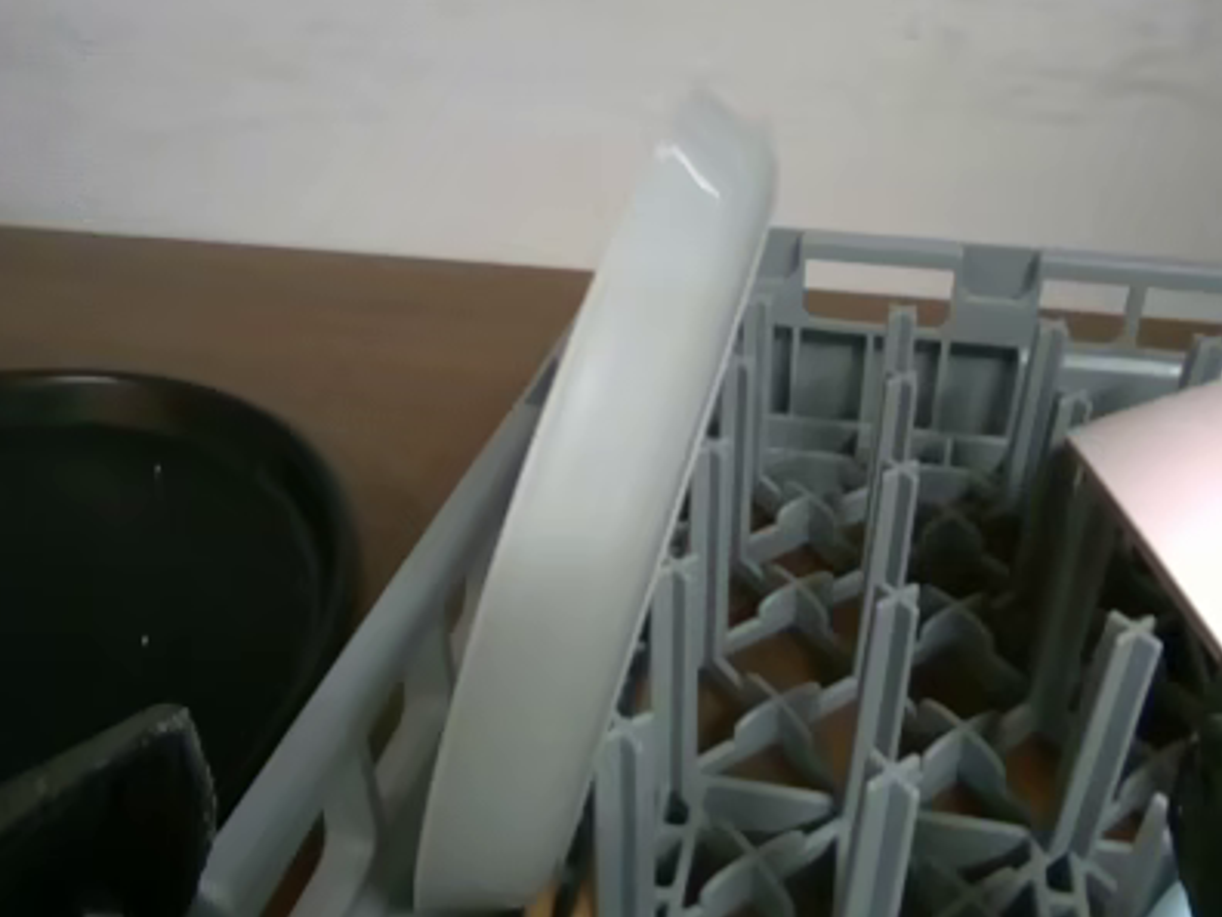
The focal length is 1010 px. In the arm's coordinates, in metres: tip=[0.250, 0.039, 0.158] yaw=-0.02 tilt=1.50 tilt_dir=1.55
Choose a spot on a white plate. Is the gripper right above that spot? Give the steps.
White plate: at (600, 489)
Where the gripper would land: below the image
Error right in the image ~ -0.011 m
Error up in the image ~ 0.050 m
Image right, in the arm's axes = (cos(yaw), sin(yaw)) = (cos(-0.02), sin(-0.02)) = (1.000, -0.020)
Image up, in the arm's axes = (-sin(yaw), cos(yaw)) = (0.020, 1.000)
Move = error right * image right + error up * image up = -0.011 * (1.000, -0.020) + 0.050 * (0.020, 1.000) = (-0.010, 0.050) m
Target = tip + move = (0.250, 0.039) + (-0.010, 0.050) = (0.240, 0.089) m
Length of the move = sqrt((-0.010)**2 + 0.050**2) = 0.051 m
Lined up (within 0.02 m)? 0.051 >= 0.02, so no
